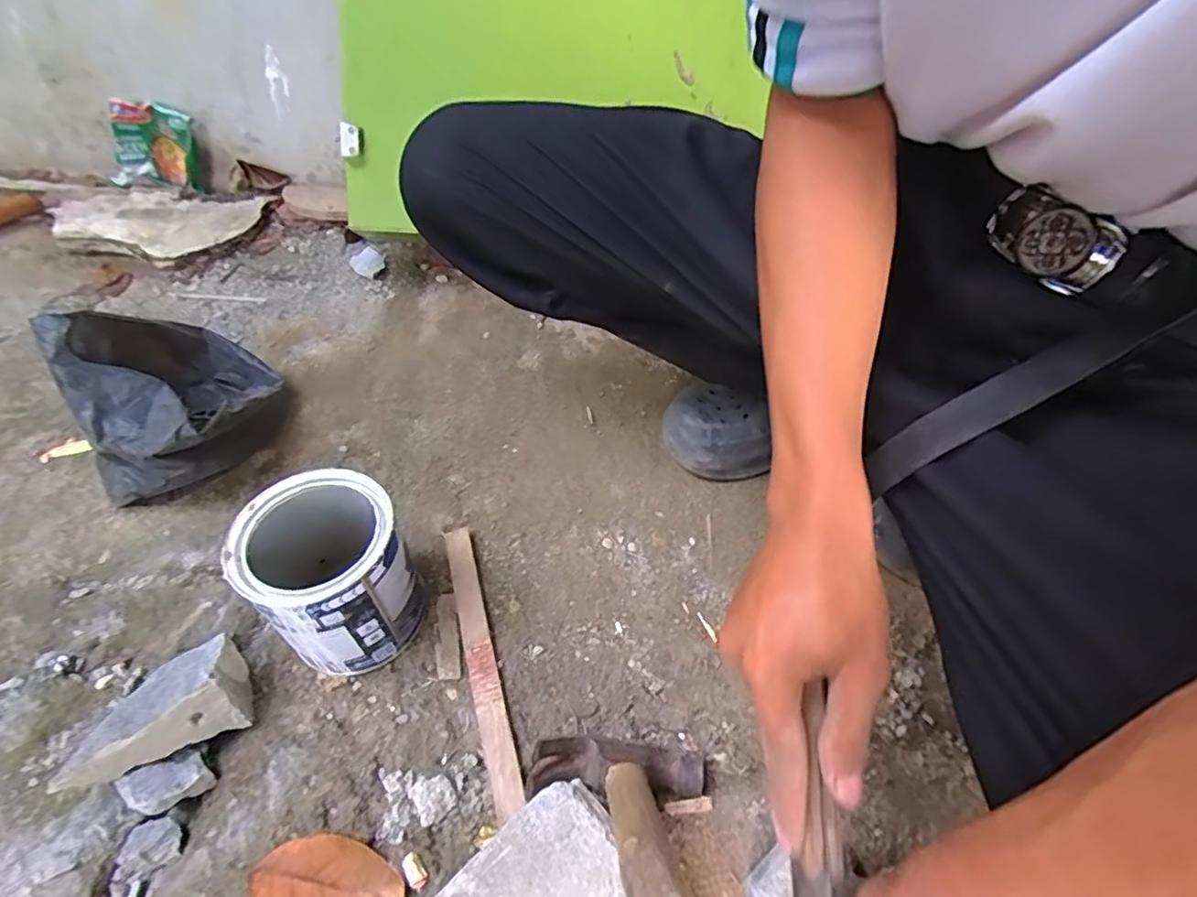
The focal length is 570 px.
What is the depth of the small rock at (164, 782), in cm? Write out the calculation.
Edges: (123, 802), (207, 763)
Real span ≈ 6.4 cm
Span in the image = √((207 - 123)² + (802 - 763)²) = 93 px
Distance = focal length × real span / span in the image = 570 × 6.4 / 93 = 39.2 cm
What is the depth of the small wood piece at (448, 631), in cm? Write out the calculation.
Edges: (446, 593), (449, 681)
Real span ≈ 7.5 cm
Span in the image = √((449 - 446)² + (681 - 593)²) = 88 px
Distance = focal length × real span / span in the image = 570 × 7.5 / 88 = 48.6 cm
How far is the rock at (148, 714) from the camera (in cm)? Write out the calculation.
Edges: (47, 784), (253, 702)
Real span ≈ 16.2 cm
Span in the image = √((253 - 47)² + (784 - 702)²) = 222 px
Distance = focal length × real span / span in the image = 570 × 16.2 / 222 = 41.6 cm
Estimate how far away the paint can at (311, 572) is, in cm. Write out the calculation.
Edges: (254, 497), (403, 650)
Real span ≈ 16.7 cm
Span in the image = √((403 - 254)² + (650 - 497)²) = 214 px
Distance = focal length × real span / span in the image = 570 × 16.7 / 214 = 44.5 cm
